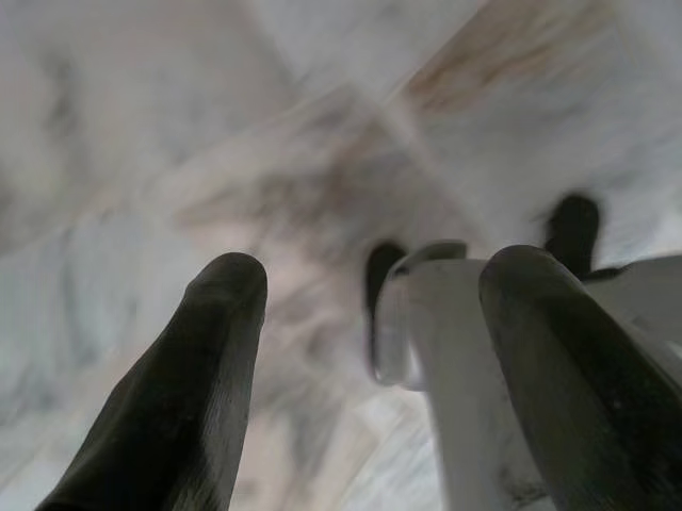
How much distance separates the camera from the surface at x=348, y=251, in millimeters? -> 610 mm or so.
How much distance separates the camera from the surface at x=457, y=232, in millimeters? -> 603 mm or so.
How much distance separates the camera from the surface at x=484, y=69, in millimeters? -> 566 mm or so.
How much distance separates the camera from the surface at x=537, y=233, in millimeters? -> 600 mm or so.
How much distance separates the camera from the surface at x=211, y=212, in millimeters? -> 608 mm or so.
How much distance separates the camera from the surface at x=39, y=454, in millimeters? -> 672 mm or so.
